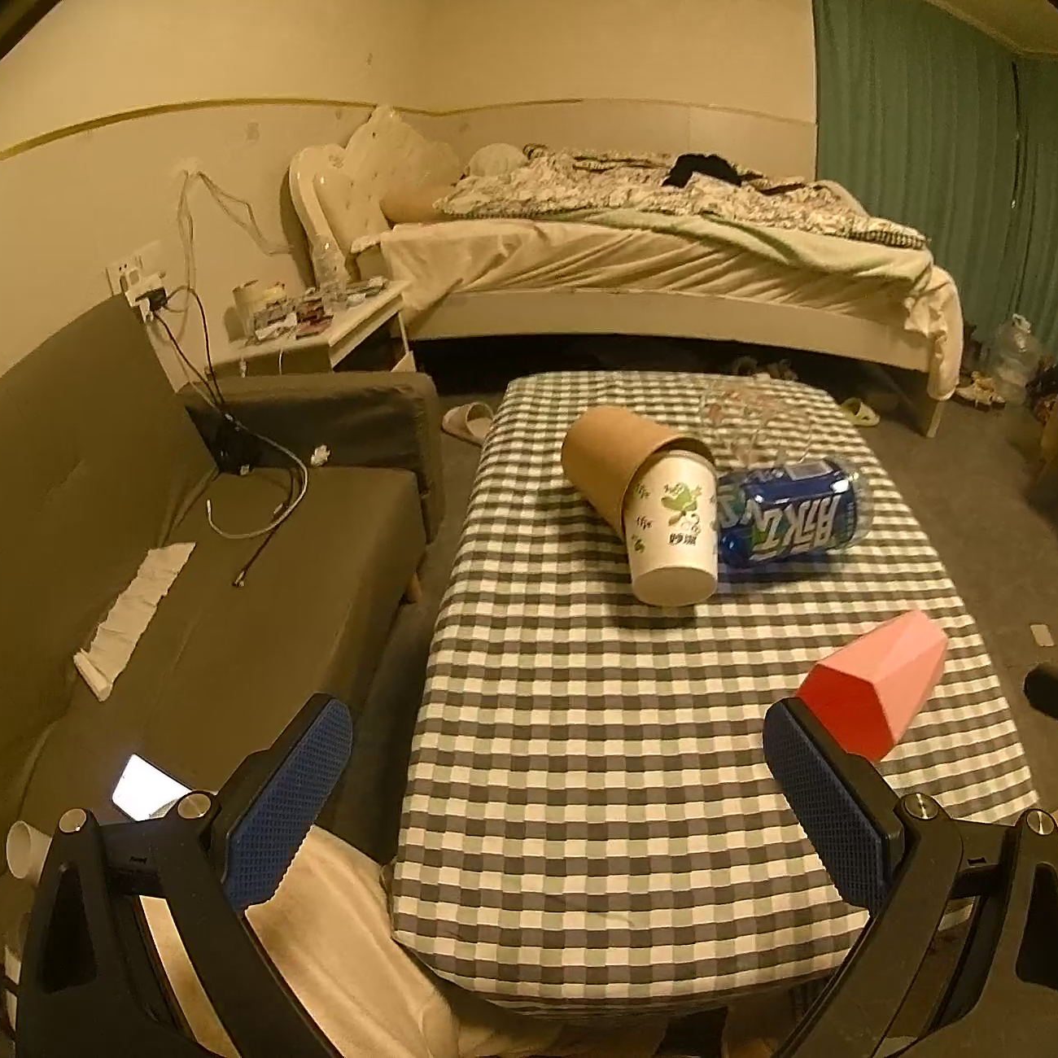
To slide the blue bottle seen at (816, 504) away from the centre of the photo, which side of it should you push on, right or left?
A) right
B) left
B
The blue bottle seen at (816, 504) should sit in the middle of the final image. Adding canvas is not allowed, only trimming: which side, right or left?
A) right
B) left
B
